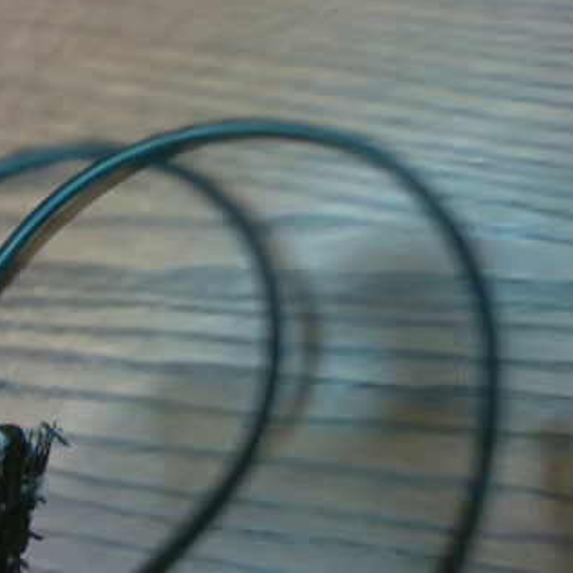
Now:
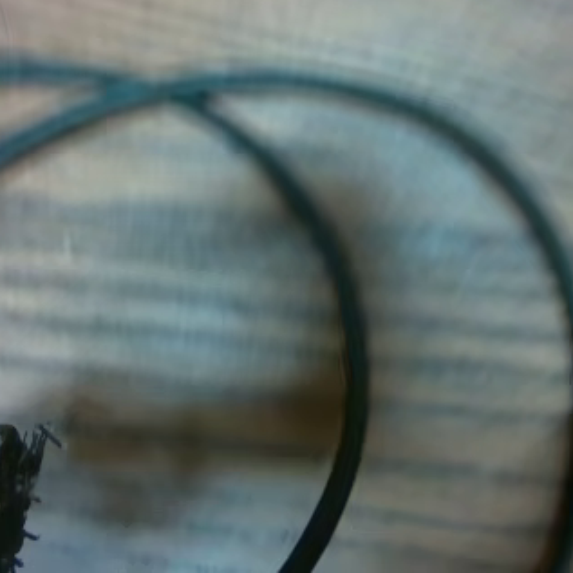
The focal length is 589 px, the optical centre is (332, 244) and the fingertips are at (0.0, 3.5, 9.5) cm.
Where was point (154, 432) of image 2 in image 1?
[211, 449]
